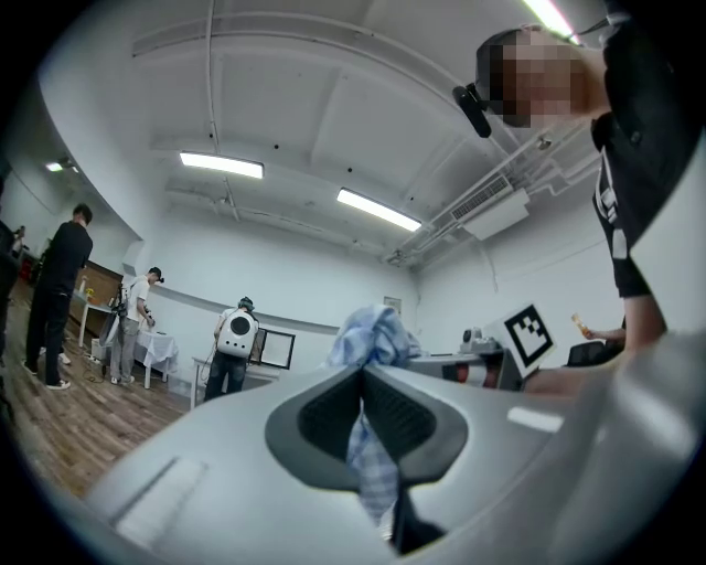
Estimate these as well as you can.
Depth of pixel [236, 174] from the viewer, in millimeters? 1993 mm
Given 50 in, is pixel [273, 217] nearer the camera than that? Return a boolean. false
